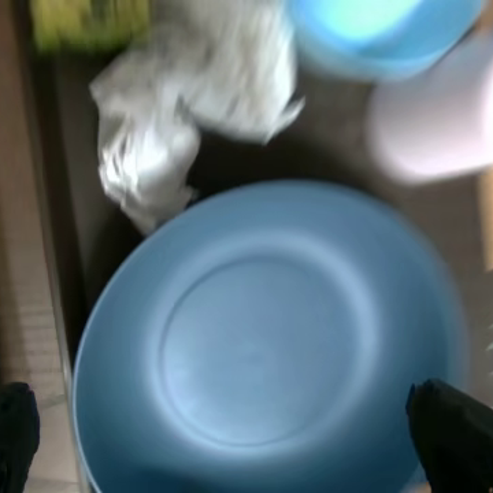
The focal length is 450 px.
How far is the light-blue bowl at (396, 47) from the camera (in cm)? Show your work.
True span ≈ 7.9 cm
Opposite edges: (296, 40), (459, 40)
Span in pixels = 459 - 296 = 163 px
Distance from the camera = focal length * true span / span in pixels = 450 * 7.9 / 163 = 21.8 cm
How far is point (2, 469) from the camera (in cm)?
8.2
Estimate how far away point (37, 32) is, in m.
0.208
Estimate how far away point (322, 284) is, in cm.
26.3
